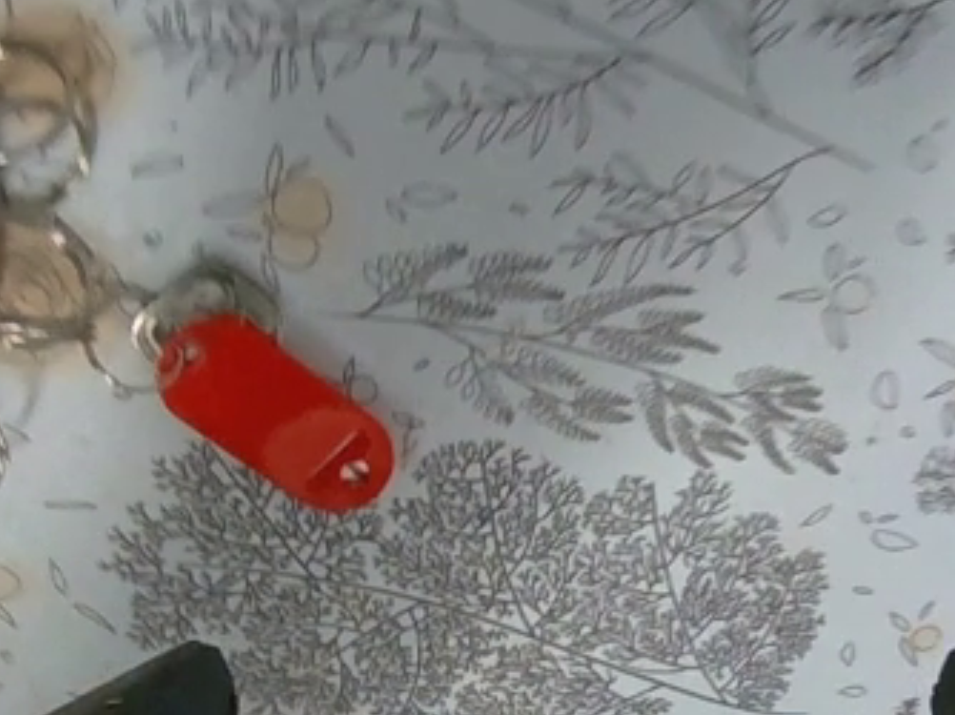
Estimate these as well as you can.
<question>Teleop here, how wide is the red-tagged key so I can set the jaws?</question>
<answer>2.2 cm</answer>
<question>What would the red-tagged key measure tip to tip?</question>
<answer>4.9 cm</answer>
<question>What distance is the red-tagged key from the camera at?</question>
<answer>22.6 cm</answer>
